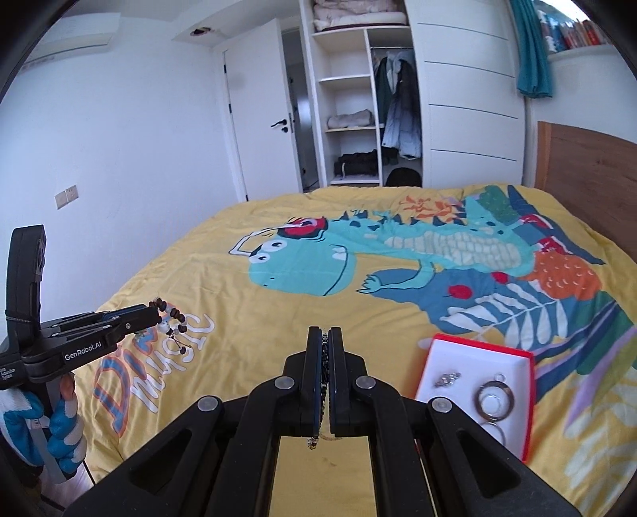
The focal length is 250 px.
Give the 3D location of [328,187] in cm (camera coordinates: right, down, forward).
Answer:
(2.2, -44.8, 125.3)

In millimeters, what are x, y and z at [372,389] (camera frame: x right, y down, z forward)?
(16, 40, 75)

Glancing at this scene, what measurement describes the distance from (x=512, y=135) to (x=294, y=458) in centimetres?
186.5

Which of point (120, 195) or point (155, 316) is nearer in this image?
point (155, 316)

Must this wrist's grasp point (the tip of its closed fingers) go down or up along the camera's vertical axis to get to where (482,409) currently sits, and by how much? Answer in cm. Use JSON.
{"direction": "down", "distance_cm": 18.1}

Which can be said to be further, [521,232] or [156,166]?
[156,166]

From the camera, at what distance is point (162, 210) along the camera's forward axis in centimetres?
156.3

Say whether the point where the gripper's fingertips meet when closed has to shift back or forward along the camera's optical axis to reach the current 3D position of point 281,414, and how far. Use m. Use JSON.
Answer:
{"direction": "back", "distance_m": 0.062}

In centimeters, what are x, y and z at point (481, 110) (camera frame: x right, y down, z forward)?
(97.2, -99.3, 103.3)

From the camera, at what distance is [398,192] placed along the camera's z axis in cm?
115.4

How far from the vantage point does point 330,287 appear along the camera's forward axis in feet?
1.97

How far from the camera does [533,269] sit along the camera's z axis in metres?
0.51

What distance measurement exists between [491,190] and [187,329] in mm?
1253

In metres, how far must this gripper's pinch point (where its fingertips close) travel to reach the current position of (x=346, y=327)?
0.37

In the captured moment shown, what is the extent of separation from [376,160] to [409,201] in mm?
679

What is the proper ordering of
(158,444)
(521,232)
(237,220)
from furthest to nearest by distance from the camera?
(237,220) > (521,232) > (158,444)

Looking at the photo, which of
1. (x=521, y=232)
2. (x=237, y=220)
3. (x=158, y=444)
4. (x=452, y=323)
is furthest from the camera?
(x=237, y=220)

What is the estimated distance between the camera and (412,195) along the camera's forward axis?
1.10 meters

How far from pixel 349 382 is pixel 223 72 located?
2.78m

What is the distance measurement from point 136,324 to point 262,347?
32.3 centimetres

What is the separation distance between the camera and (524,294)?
17.90 inches

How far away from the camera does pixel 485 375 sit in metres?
0.33

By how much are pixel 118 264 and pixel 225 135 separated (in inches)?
64.81

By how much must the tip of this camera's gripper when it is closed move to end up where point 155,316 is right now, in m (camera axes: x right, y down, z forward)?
(-0.161, 0.006, 0.062)

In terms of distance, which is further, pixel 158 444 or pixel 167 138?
pixel 167 138

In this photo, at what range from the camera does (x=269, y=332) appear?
50.2cm

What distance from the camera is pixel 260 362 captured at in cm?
43.9
